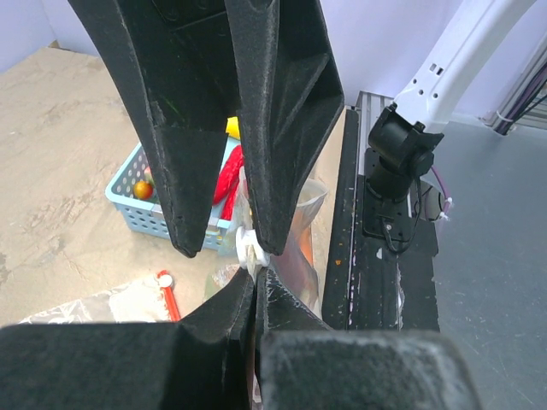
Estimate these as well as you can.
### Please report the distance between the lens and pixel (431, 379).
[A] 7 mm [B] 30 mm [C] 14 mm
[B] 30 mm

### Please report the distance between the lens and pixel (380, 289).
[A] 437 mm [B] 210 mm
[A] 437 mm

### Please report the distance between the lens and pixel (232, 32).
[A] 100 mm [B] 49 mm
[A] 100 mm

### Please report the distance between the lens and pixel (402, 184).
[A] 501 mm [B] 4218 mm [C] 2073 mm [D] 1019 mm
[A] 501 mm

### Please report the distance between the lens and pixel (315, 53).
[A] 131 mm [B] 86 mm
[A] 131 mm

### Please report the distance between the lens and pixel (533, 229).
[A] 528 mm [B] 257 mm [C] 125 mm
[A] 528 mm

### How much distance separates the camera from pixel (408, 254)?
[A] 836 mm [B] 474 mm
[B] 474 mm

